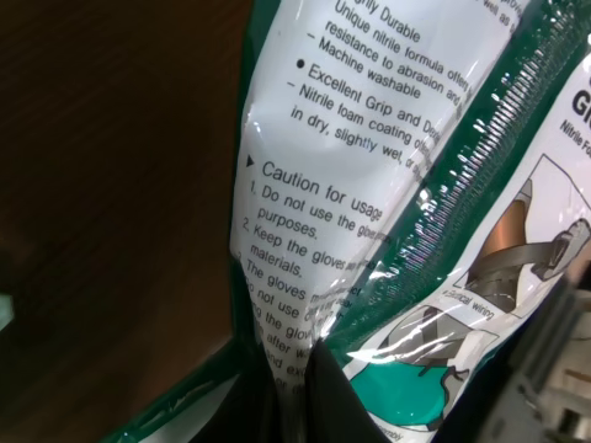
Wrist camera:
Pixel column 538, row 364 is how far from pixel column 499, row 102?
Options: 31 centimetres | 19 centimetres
31 centimetres
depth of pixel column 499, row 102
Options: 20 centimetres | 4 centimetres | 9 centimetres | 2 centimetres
9 centimetres
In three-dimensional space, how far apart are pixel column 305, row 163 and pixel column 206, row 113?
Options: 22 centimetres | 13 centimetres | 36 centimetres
13 centimetres
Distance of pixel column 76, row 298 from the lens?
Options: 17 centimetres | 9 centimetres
17 centimetres
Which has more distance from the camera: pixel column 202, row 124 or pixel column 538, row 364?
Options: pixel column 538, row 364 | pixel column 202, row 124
pixel column 538, row 364
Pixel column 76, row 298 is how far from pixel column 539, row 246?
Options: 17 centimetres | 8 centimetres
17 centimetres
